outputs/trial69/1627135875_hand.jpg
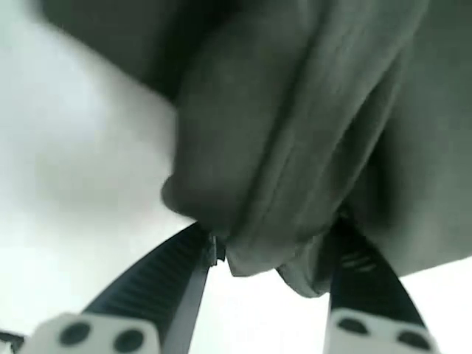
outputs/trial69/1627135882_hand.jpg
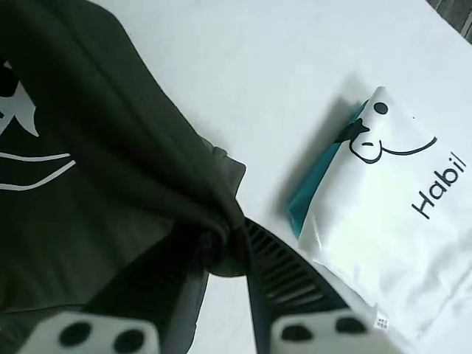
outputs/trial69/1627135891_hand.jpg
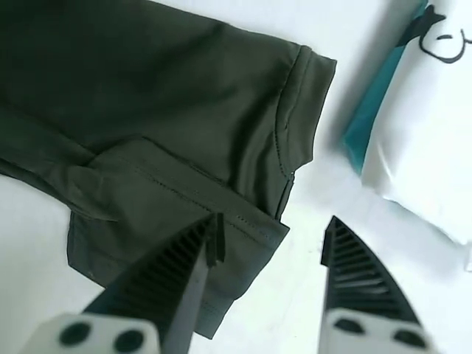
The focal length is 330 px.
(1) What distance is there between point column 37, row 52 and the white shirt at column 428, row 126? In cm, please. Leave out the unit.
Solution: 24.0
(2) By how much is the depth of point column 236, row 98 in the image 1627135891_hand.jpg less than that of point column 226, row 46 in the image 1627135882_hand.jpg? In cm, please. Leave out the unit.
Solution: 4.9
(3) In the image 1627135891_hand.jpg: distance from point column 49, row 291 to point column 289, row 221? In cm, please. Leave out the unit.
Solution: 16.8
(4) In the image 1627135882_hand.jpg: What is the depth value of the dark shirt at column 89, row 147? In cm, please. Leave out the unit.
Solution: 16.1
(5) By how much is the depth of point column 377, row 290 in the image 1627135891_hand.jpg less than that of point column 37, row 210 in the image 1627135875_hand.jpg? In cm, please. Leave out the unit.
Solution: 7.8
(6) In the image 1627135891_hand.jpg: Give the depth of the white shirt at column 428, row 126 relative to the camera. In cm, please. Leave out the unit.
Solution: 19.2
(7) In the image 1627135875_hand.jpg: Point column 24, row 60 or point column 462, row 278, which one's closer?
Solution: point column 24, row 60
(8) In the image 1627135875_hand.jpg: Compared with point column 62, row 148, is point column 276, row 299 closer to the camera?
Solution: No.
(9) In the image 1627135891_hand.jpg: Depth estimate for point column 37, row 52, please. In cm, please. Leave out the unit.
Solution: 21.2
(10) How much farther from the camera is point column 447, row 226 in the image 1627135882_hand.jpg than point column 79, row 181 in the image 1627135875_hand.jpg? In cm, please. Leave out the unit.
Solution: 11.8
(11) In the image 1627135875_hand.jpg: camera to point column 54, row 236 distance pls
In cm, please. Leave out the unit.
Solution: 17.4
